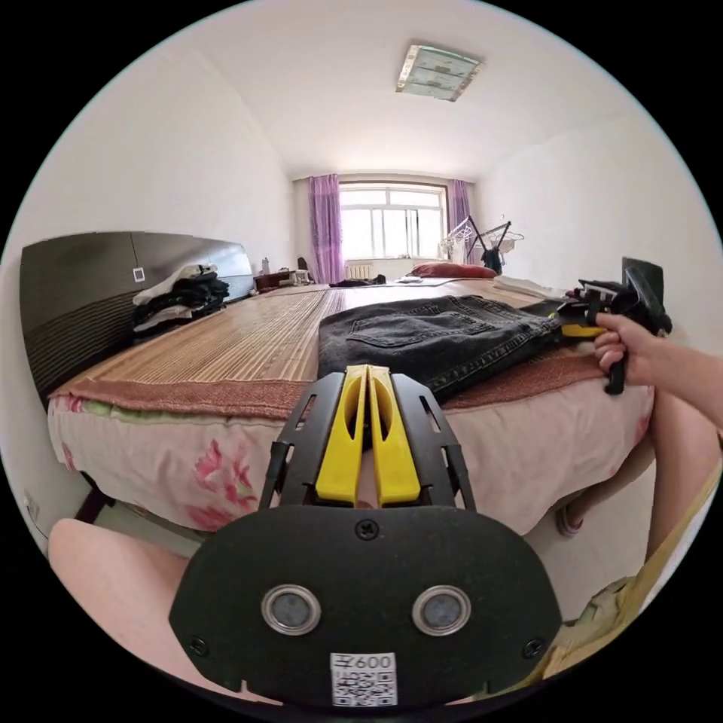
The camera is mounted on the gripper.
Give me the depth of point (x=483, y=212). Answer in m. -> 4.804 meters
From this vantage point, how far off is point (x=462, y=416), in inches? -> 11.1 inches
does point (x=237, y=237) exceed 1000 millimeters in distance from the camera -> Yes
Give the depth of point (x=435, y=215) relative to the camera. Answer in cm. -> 566.9 centimeters
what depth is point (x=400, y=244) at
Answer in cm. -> 609.9 centimeters
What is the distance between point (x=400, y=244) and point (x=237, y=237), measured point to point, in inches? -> 195.8 inches
